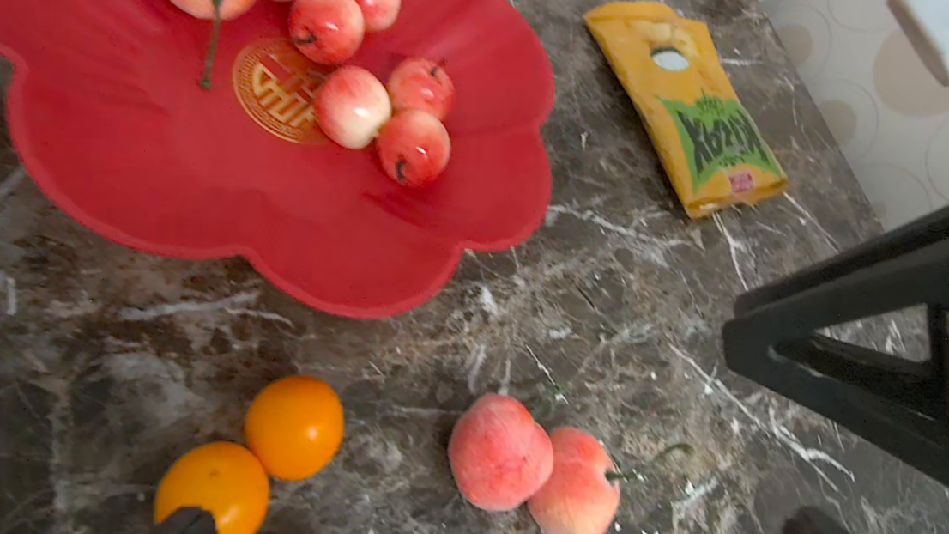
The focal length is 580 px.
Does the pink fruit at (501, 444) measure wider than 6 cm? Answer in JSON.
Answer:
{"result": false}
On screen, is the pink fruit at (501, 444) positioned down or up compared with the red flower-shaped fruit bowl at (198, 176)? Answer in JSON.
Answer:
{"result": "down"}
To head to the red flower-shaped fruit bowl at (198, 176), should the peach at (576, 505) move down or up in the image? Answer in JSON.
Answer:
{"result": "up"}
